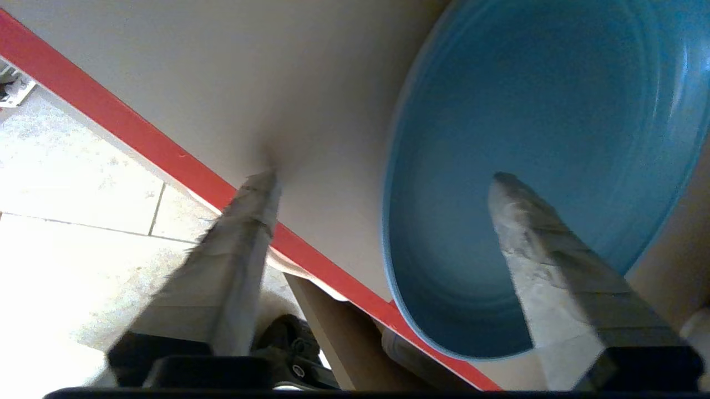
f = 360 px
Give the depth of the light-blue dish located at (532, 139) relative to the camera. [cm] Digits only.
17.4
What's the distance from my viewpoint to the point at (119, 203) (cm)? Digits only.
55.0
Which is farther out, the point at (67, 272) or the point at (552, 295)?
point at (67, 272)
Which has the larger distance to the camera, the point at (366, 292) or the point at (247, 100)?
point at (366, 292)
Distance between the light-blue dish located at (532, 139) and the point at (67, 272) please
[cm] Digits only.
68.1
